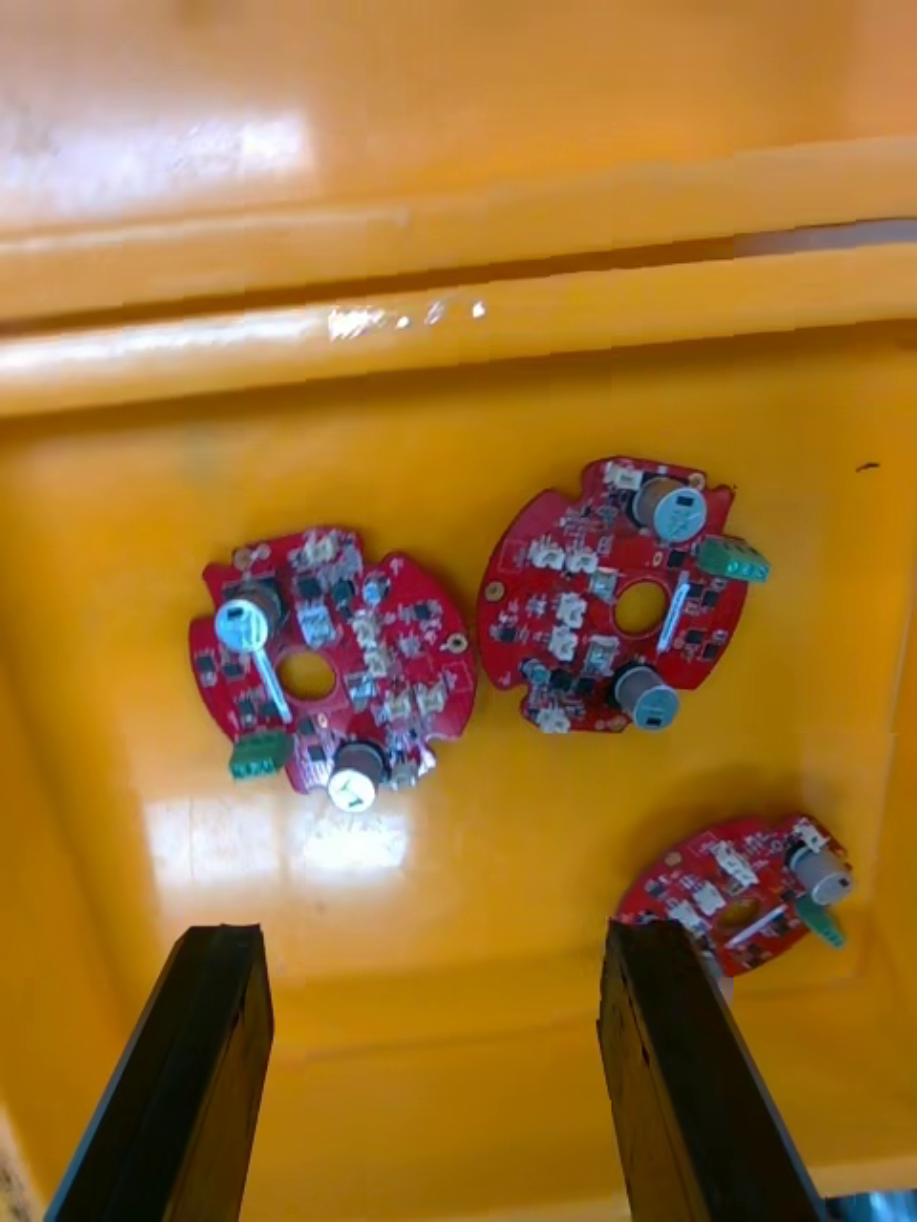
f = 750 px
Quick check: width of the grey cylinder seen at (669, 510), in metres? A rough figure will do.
Approx. 0.02 m

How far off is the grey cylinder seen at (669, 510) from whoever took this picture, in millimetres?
Approx. 210 mm

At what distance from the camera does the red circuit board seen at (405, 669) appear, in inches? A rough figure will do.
Approx. 9 in

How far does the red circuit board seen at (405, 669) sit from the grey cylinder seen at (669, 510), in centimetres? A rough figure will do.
Approx. 9 cm

